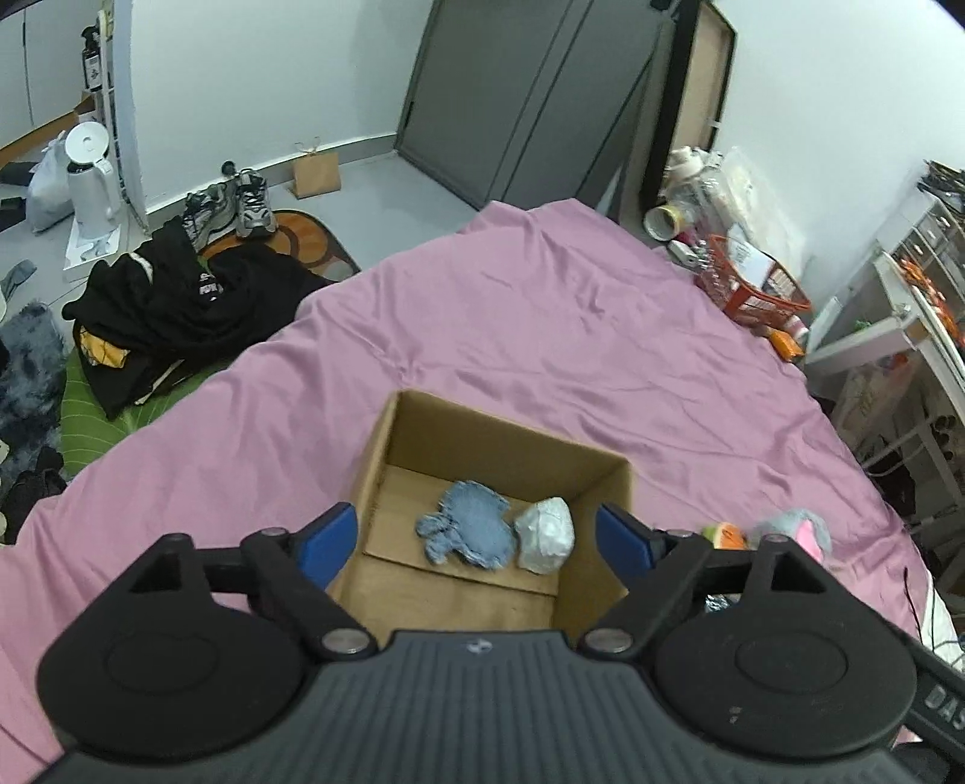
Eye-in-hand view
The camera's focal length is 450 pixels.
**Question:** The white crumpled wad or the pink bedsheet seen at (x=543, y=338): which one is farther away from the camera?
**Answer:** pink bedsheet

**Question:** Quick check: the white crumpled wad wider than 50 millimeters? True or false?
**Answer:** false

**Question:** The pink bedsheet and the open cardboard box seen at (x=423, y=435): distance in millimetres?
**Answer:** 190

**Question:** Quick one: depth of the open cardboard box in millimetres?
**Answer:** 280

